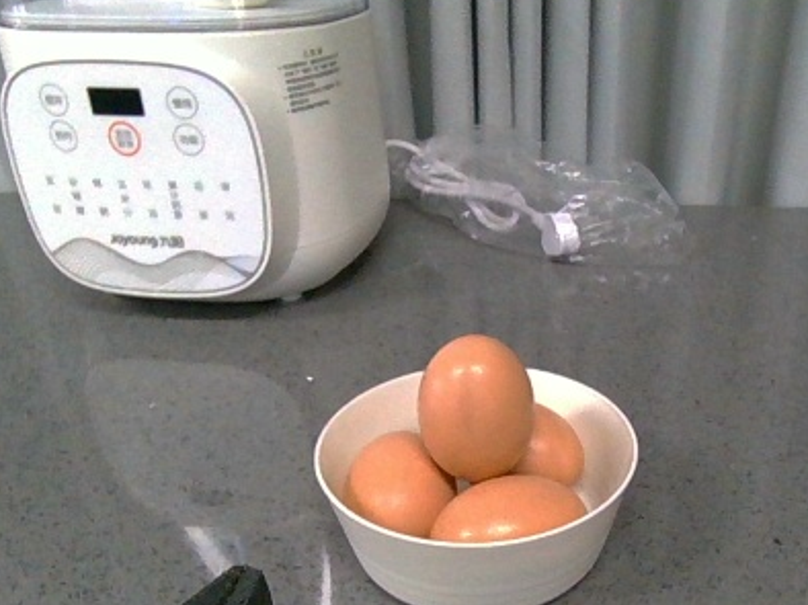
Input: check: width of the topmost egg @ (474, 390) < 2 inches?
Output: Yep
Input: How far off is the cream push-button appliance @ (193, 119) from the white bowl @ (515, 575)? Report lengths in inches. Reply in plain English.
Output: The estimated distance from the cream push-button appliance @ (193, 119) to the white bowl @ (515, 575) is 12.4 inches.
Input: I'd like the distance from the camera to the white bowl @ (515, 575). Report lengths in inches. Reply in plain English.
Output: From where the picture was taken, the white bowl @ (515, 575) is about 10.6 inches away.
